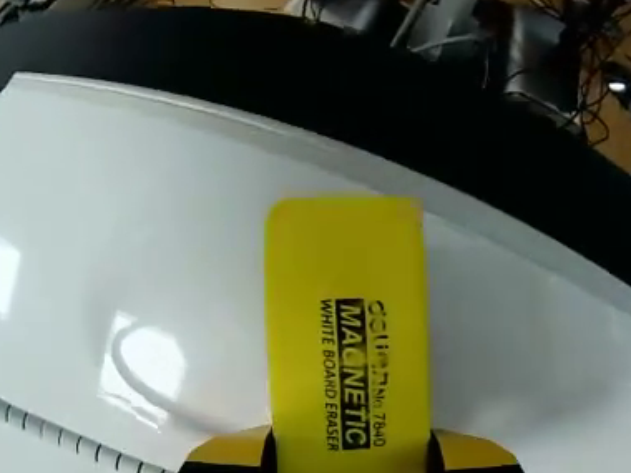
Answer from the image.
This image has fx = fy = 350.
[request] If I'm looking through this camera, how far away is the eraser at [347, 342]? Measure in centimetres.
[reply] 8.9 centimeters.
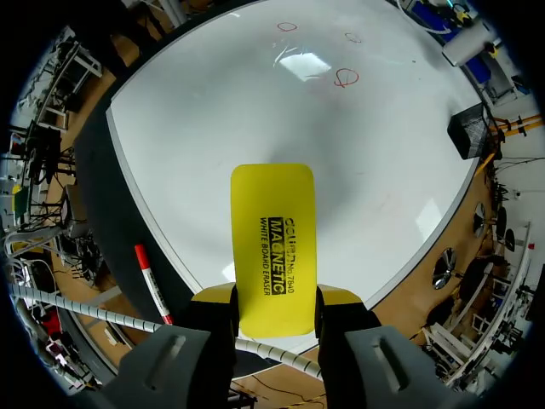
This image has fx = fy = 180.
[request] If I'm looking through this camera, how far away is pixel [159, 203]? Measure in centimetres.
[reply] 20.3 centimeters.
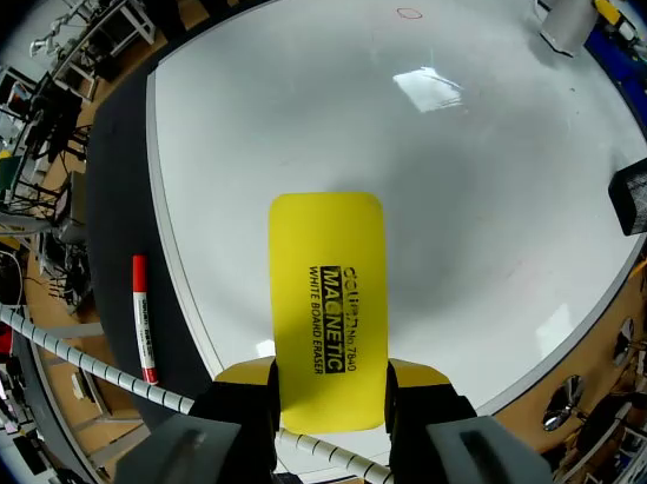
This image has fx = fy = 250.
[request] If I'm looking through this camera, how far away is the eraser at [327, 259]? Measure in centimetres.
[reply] 9.4 centimeters.
